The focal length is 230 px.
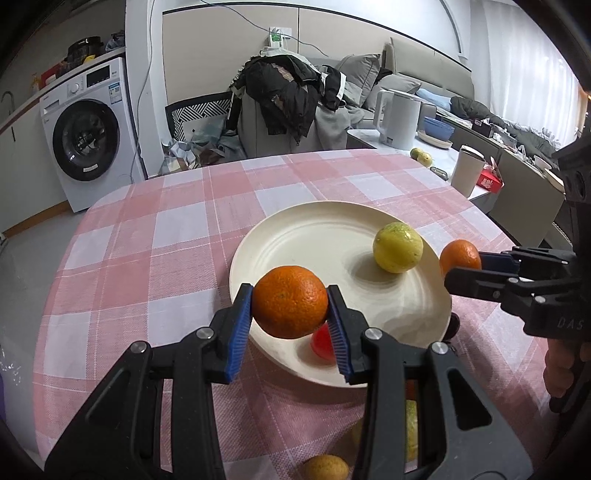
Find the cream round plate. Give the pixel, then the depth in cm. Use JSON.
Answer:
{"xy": [295, 236], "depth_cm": 27.6}

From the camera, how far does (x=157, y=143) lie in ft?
3.951

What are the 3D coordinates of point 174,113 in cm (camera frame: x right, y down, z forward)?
(-95.0, -98.8, 151.7)

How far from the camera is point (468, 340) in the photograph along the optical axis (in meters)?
0.169

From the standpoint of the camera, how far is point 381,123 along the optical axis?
2.816 ft

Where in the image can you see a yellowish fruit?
(327,467)

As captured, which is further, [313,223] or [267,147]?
[267,147]

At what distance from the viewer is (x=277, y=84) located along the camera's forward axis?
0.966 metres

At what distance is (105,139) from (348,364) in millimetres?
1659

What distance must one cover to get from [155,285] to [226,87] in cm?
182.4

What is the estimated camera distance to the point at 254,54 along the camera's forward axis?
138.5cm

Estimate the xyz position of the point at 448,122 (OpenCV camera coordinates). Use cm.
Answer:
(102.4, -71.3, 107.6)

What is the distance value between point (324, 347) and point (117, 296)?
9.32 inches

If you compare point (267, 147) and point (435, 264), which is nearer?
point (435, 264)

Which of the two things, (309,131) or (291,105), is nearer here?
(291,105)

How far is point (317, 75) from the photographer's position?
1097mm

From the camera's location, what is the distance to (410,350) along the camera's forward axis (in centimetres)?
6.8

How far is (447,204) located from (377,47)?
2202 millimetres

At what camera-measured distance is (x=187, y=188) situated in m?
0.377
